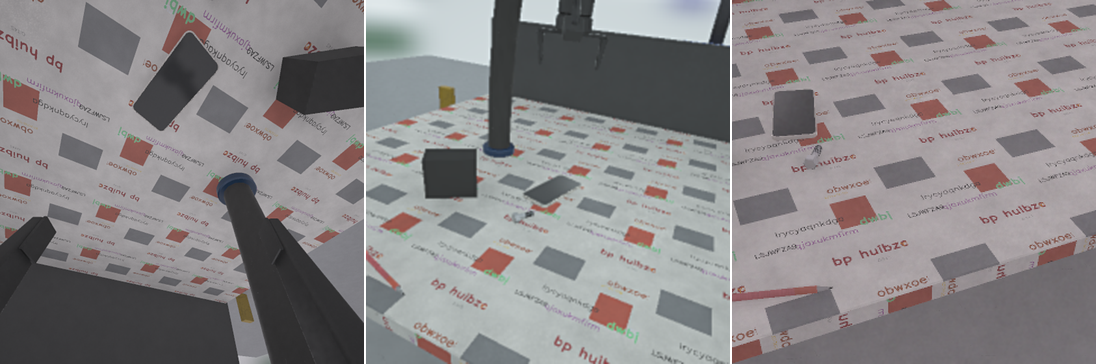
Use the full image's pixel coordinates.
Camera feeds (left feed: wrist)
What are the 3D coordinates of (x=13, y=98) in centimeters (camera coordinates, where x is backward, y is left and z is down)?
(-31.1, 28.4, -14.1)

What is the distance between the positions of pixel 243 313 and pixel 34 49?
262.8 cm

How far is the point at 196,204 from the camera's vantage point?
46.9cm

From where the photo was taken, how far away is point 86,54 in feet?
0.91

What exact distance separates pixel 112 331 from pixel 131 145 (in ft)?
1.95

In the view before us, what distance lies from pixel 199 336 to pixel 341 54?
88.2 centimetres

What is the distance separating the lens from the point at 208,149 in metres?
0.38

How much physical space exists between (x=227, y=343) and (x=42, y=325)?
0.65 metres

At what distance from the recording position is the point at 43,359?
473 mm

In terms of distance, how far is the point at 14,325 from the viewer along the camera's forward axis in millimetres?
489

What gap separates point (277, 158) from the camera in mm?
394

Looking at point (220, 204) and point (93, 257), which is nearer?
point (220, 204)

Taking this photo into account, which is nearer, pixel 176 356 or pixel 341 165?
pixel 341 165

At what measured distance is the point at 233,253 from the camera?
0.61m

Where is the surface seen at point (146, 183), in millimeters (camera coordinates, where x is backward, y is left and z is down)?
(-424, 83, 2)

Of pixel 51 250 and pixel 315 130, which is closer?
pixel 315 130

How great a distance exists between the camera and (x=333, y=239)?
1.66m
